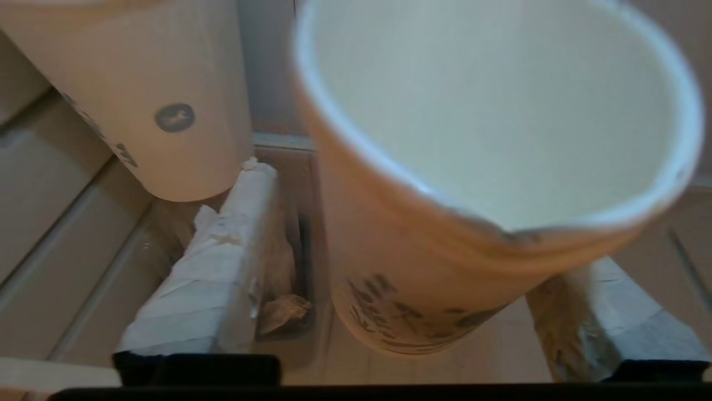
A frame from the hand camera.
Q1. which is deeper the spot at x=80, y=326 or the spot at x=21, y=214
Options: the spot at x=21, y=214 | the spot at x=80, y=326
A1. the spot at x=80, y=326

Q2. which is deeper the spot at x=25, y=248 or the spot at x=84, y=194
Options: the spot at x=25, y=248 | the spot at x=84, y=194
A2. the spot at x=84, y=194

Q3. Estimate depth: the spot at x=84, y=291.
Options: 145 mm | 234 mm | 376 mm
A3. 234 mm

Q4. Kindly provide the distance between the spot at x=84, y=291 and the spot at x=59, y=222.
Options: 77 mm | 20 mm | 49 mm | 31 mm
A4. 49 mm

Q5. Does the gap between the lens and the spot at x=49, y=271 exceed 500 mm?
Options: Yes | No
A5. No

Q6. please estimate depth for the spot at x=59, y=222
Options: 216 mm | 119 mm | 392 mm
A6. 216 mm

